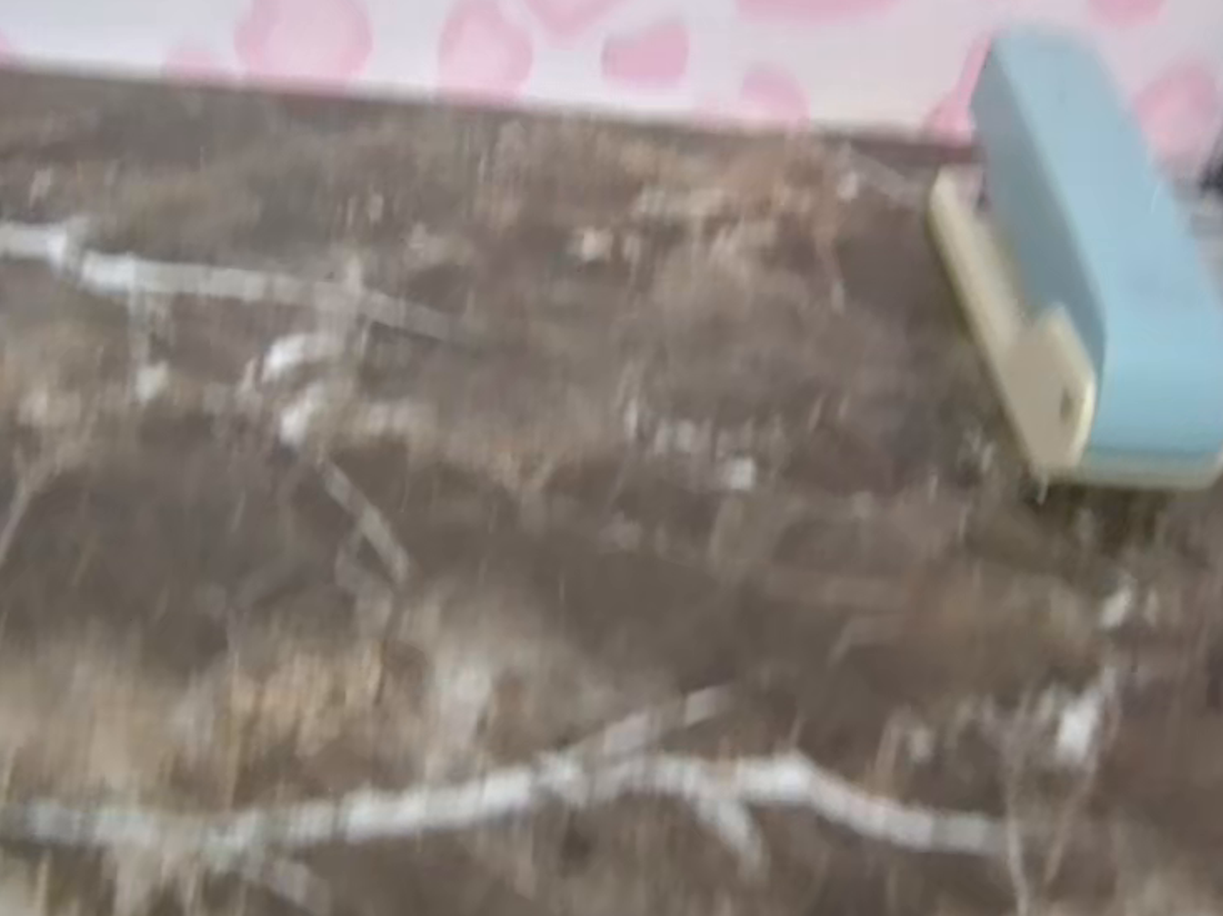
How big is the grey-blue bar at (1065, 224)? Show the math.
True span ≈ 14.2 cm
Edges: (991, 46), (1177, 491)
Apparent span = sqrt((1177 - 991)^2 + (491 - 46)^2) = 482 px
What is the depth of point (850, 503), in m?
0.288
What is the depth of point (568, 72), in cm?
48.6
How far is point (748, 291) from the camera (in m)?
0.360
